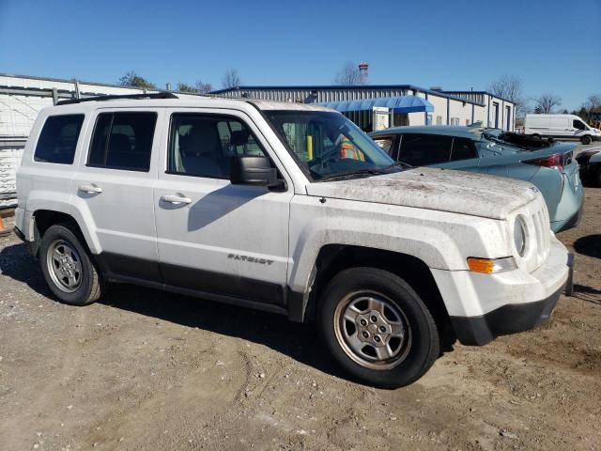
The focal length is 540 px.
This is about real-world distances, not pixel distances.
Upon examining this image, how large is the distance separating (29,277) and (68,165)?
2.13m

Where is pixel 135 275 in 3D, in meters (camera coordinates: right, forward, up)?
(-1.49, 4.84, -0.45)

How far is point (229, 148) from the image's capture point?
13.9 feet

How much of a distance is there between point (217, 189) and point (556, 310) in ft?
10.8

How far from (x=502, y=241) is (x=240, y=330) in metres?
2.52

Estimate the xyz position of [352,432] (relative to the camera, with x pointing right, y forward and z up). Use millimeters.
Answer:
(312, 3215, -1240)

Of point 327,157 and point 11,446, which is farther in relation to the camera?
point 327,157

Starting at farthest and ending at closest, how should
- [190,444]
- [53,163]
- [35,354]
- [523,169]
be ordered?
[523,169] > [53,163] > [35,354] > [190,444]

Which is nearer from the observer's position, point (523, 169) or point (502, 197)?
point (502, 197)

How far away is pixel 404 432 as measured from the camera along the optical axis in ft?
10.5

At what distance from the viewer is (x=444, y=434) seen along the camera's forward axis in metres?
3.17

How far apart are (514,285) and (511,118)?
6166cm

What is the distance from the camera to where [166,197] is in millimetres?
4320

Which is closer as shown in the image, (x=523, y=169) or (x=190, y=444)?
(x=190, y=444)

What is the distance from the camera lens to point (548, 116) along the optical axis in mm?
40812

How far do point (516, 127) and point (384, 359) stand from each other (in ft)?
213

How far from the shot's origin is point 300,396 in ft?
12.0

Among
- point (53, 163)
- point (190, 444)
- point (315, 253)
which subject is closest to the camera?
point (190, 444)

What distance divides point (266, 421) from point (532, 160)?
184 inches

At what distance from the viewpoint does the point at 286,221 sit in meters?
3.81

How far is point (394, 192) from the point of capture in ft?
11.6

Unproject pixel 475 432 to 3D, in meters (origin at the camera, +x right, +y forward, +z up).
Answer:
(1.04, 3.18, -1.23)

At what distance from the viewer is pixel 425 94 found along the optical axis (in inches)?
1299
